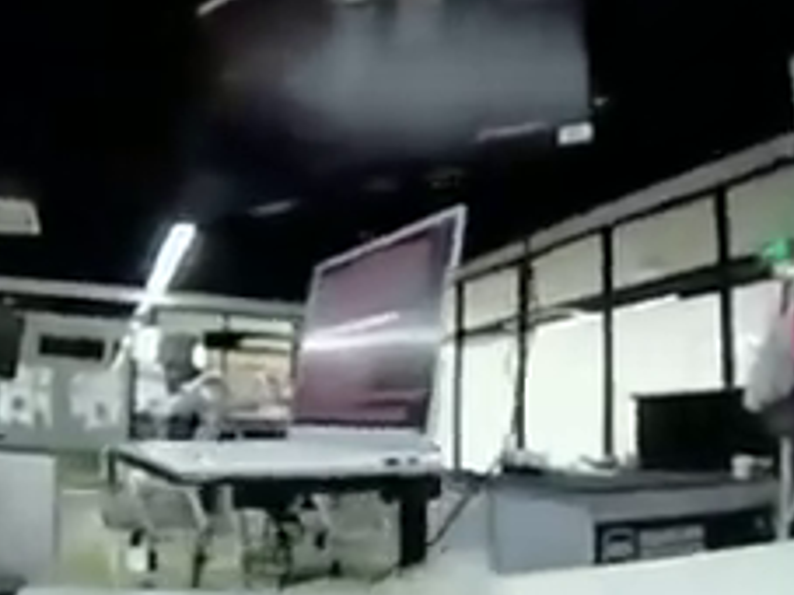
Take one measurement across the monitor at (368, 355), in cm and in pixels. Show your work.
Real size ≈ 22.0 cm
Edges: (356, 425), (389, 235)
Size in the image = sqrt((389 - 356)^2 + (425 - 235)^2) = 193 px
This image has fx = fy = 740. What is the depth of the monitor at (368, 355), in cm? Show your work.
Distance from the camera = focal length * real size / size in the image = 740 * 22.0 / 193 = 84.4 cm
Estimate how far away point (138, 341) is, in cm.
526.3
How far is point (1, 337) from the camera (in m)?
3.160
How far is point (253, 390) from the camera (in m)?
5.343
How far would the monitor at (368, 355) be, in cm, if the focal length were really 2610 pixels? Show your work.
Distance from the camera = focal length * real size / size in the image = 2610 * 22.0 / 193 = 297.5 cm
